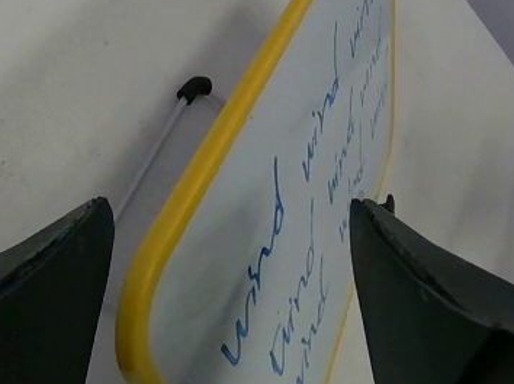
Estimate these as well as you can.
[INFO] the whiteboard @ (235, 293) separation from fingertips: 1.1 inches
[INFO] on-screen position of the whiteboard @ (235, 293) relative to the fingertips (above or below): below
